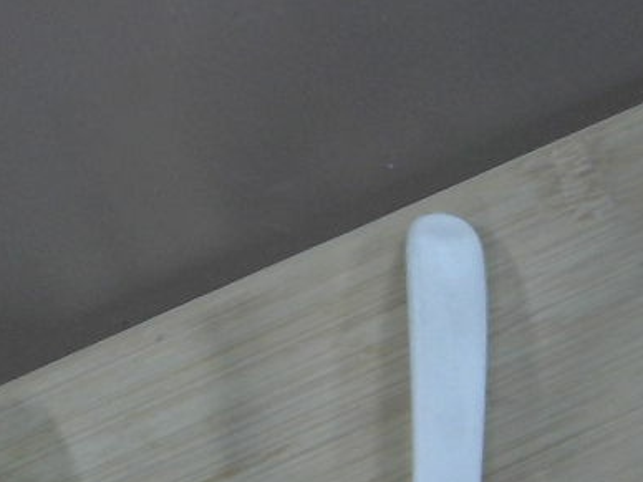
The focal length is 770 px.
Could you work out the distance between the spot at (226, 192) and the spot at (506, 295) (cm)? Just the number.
7.2
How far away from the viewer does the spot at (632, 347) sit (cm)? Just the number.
18.5
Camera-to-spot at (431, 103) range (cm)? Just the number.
19.7
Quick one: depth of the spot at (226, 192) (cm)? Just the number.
19.3
